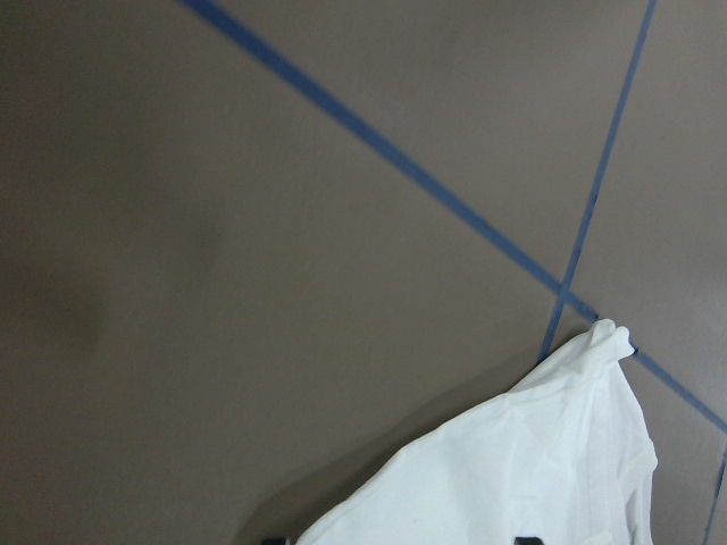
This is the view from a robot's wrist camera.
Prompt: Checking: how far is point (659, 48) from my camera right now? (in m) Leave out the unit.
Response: 0.454

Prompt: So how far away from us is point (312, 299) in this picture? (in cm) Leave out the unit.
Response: 25.5

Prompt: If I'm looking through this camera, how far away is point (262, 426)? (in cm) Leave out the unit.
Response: 24.4

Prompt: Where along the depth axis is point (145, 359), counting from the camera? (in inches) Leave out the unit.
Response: 8.3

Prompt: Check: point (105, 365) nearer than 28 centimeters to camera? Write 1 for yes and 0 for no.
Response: 1

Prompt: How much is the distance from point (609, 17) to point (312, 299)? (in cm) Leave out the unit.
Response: 33.4

